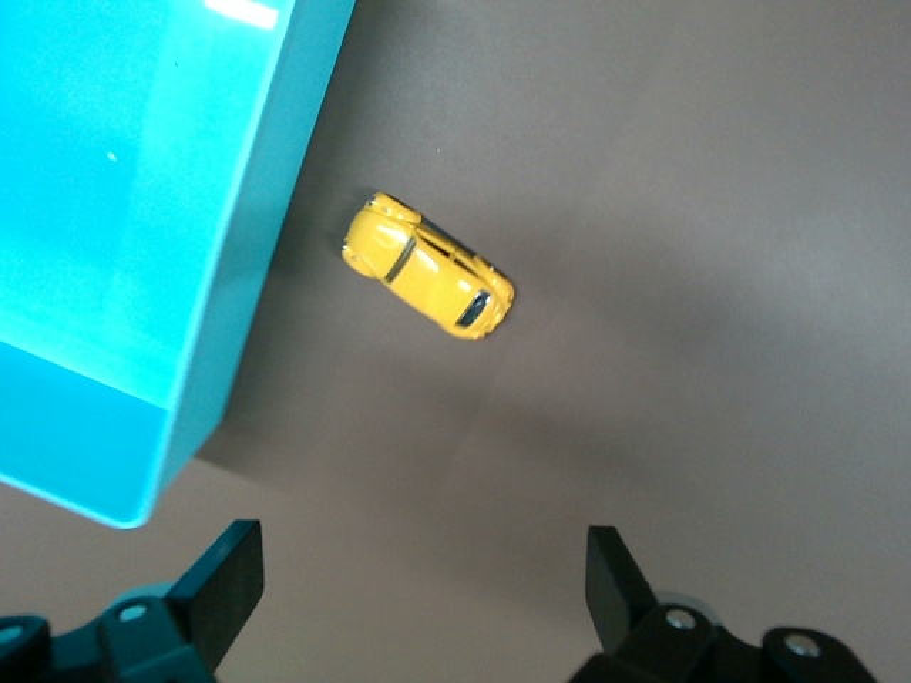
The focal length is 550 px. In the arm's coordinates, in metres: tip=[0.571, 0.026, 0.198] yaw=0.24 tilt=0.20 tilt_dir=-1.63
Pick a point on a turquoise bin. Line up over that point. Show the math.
Turquoise bin: pixel (160, 117)
Spot straight below the gripper: (462, 356)
Gap right in the image ≈ -0.175 m
Gap up in the image ≈ 0.149 m
Image right, in the arm's axes = (cos(yaw), sin(yaw)) = (cos(0.24), sin(0.24)) = (0.971, 0.238)
Image up, in the arm's axes = (-sin(yaw), cos(yaw)) = (-0.238, 0.971)
Move = gap right × image right + gap up × image up = -0.175 × (0.971, 0.238) + 0.149 × (-0.238, 0.971) = (-0.205, 0.103) m
Target = tip + move = (0.571, 0.026) + (-0.205, 0.103) = (0.366, 0.129) m
Distance to move = √((-0.205)² + 0.103²) = 0.229 m
Lined up already (within 0.02 m)? 0.229 ≥ 0.02, so no
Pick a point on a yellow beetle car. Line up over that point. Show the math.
Yellow beetle car: pixel (393, 248)
Spot straight below the gripper: (462, 356)
Gap right in the image ≈ -0.037 m
Gap up in the image ≈ 0.073 m
Image right, in the arm's axes = (cos(yaw), sin(yaw)) = (cos(0.24), sin(0.24)) = (0.971, 0.238)
Image up, in the arm's axes = (-sin(yaw), cos(yaw)) = (-0.238, 0.971)
Move = gap right × image right + gap up × image up = -0.037 × (0.971, 0.238) + 0.073 × (-0.238, 0.971) = (-0.053, 0.062) m
Target = tip + move = (0.571, 0.026) + (-0.053, 0.062) = (0.518, 0.088) m
Distance to move = √((-0.053)² + 0.062²) = 0.082 m
Lined up already (within 0.02 m)? 0.082 ≥ 0.02, so no
